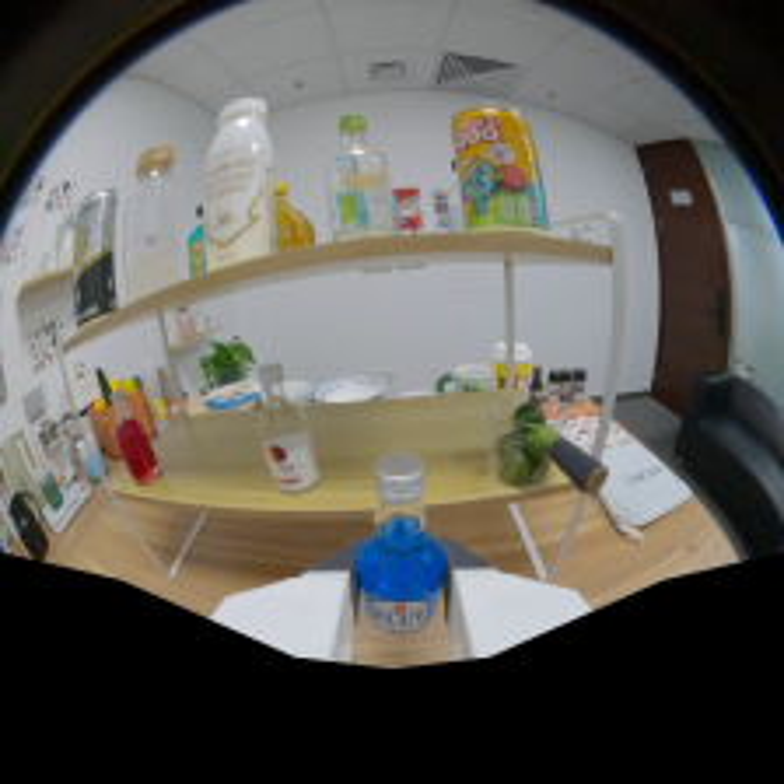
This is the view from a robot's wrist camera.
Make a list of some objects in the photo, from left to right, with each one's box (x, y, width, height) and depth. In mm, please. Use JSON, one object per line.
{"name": "green potted plant", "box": [200, 336, 56, 60], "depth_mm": 1316}
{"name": "white bottle", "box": [203, 98, 73, 175], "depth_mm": 145}
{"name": "clear glass bottle", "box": [259, 364, 59, 130], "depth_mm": 204}
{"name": "clear glass bottle", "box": [273, 182, 42, 70], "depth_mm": 248}
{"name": "clear glass bottle", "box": [329, 116, 67, 126], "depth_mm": 139}
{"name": "green mug", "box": [434, 364, 63, 32], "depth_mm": 651}
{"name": "yellow can", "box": [452, 108, 98, 123], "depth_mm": 124}

